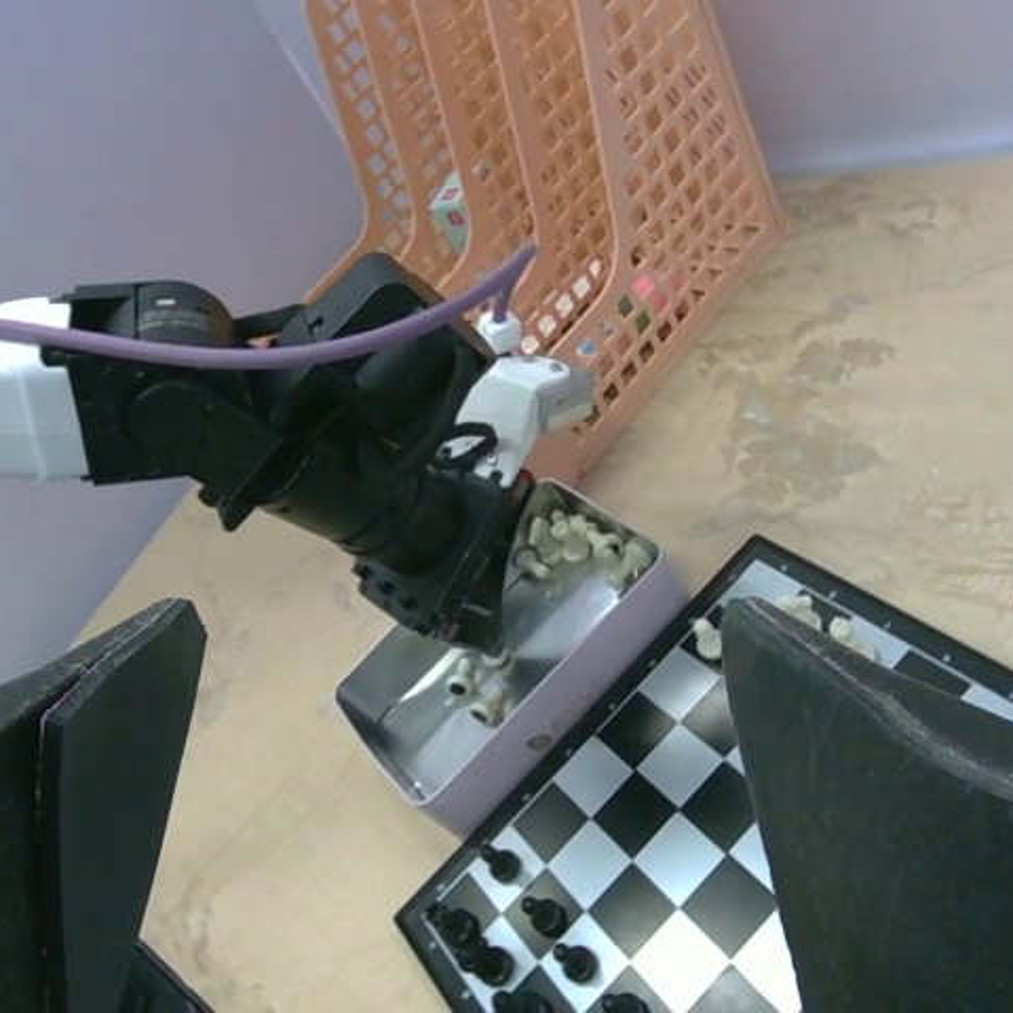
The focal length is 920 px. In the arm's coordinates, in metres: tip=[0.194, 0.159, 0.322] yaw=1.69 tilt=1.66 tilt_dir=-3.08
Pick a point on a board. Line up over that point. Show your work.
Board: at (627, 832)
Where the gripper would land: below the picture
Offset right in the picture ≈ -0.082 m
Offset up in the picture ≈ 0.106 m
Picture right, in the arm's axes = (cos(yaw), sin(yaw)) = (cos(1.69), sin(1.69)) = (-0.119, 0.993)
Picture up, in the arm's axes = (-sin(yaw), cos(yaw)) = (-0.993, -0.119)
Move = offset right · picture right + offset up · picture up = -0.082 · (-0.119, 0.993) + 0.106 · (-0.993, -0.119) = (-0.095, -0.094) m
Target = tip + move = (0.194, 0.159) + (-0.095, -0.094) = (0.099, 0.065) m
Distance to move = √((-0.095)² + (-0.094)²) = 0.134 m
Already lined up (within 0.02 m)? 0.134 ≥ 0.02, so no
